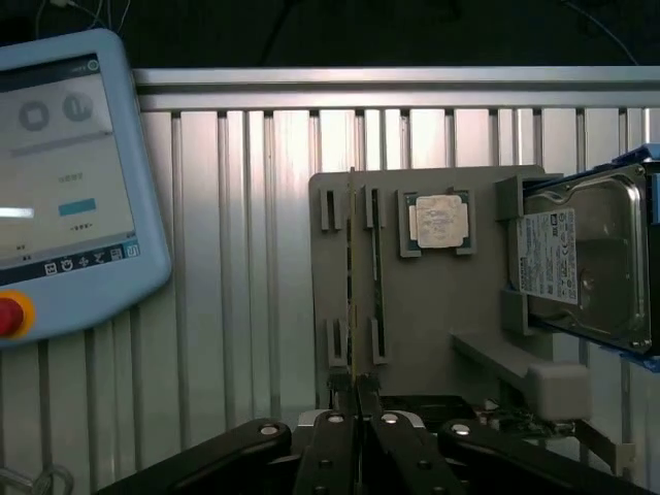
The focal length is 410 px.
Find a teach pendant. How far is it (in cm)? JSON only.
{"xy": [62, 175], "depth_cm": 31.3}
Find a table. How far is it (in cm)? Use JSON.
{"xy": [238, 258], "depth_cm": 35.0}
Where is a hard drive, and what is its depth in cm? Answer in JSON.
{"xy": [582, 258], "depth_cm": 24.8}
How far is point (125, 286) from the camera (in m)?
0.31
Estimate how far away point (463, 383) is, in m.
0.35
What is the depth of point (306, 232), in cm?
34.9
